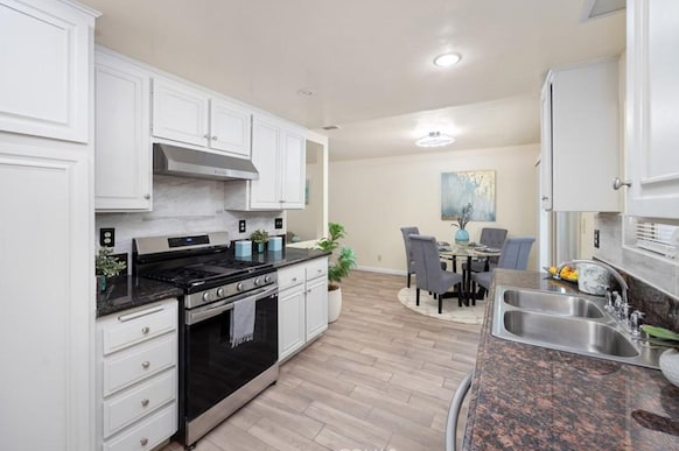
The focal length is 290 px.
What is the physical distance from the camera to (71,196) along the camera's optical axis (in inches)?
49.9

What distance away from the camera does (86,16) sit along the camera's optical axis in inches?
51.9

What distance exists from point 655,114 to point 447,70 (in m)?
1.45

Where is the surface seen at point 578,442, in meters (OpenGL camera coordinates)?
(0.51, -0.46, -0.63)

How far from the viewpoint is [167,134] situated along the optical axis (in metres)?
1.94

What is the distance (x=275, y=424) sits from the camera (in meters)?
1.87

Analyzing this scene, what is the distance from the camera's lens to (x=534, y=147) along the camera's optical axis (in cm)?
475

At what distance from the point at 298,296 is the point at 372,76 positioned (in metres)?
1.89

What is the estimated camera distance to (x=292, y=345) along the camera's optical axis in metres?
2.53

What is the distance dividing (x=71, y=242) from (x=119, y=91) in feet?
3.26

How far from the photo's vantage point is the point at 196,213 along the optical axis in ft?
8.01

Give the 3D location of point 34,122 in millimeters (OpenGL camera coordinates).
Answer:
(-1254, 424, -1160)

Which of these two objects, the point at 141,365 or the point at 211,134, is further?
the point at 211,134

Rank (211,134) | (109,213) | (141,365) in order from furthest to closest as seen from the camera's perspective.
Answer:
(211,134) > (109,213) > (141,365)

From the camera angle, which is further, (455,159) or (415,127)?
(455,159)

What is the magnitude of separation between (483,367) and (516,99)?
2.84m

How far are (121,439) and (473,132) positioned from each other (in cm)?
460

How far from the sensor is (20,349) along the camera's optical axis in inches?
45.4

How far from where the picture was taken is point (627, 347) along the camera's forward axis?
1.14 m

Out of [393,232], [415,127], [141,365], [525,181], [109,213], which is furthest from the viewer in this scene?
[393,232]

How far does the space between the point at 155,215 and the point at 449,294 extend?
3863 mm

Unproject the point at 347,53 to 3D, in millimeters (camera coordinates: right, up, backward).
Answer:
(46, 1039, -1705)

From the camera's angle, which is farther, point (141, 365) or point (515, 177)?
point (515, 177)
